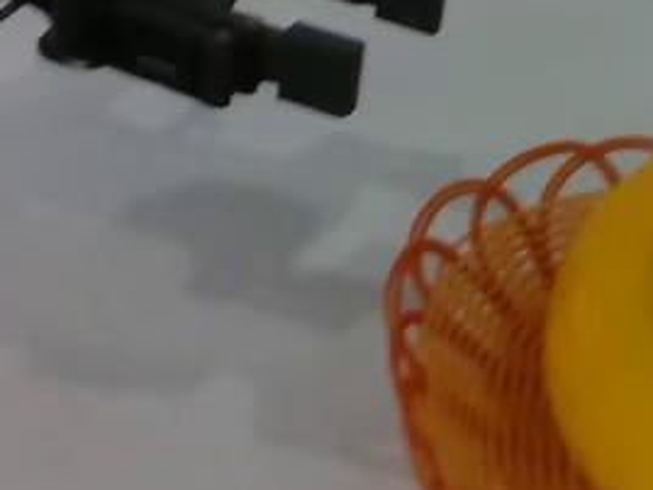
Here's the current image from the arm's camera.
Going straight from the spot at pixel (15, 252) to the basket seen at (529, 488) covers 20 cm.
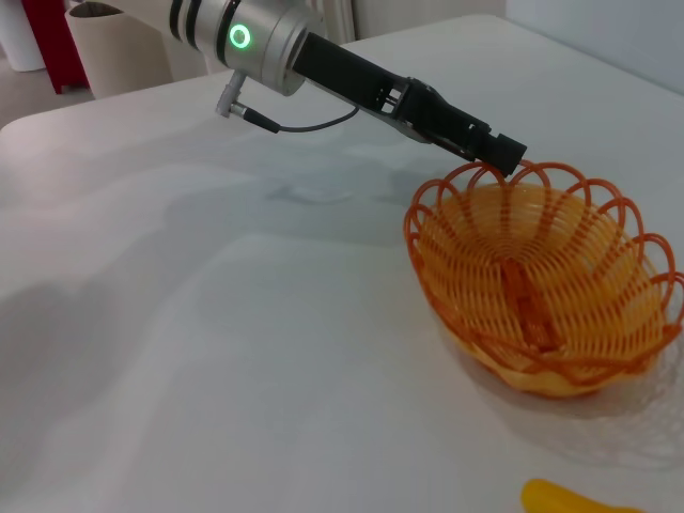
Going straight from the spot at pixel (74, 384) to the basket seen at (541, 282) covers 26 cm.
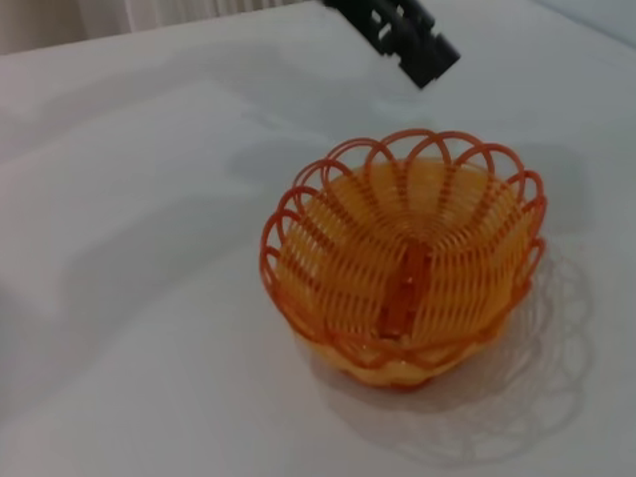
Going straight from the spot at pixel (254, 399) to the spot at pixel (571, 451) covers 13 cm.
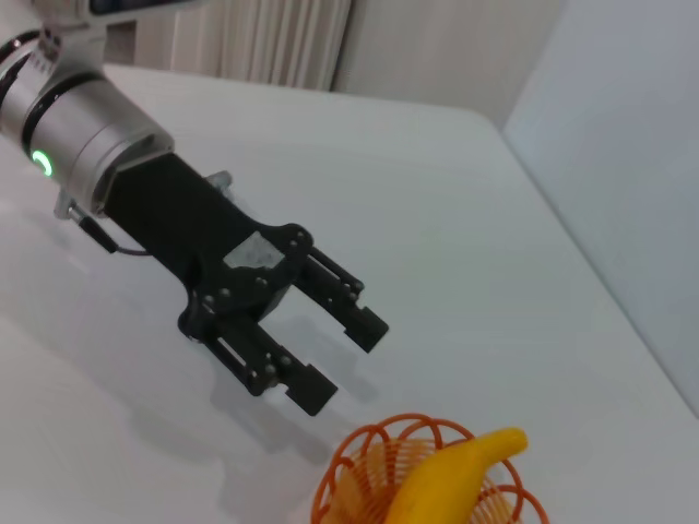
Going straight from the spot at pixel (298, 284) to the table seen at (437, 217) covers 27 cm.
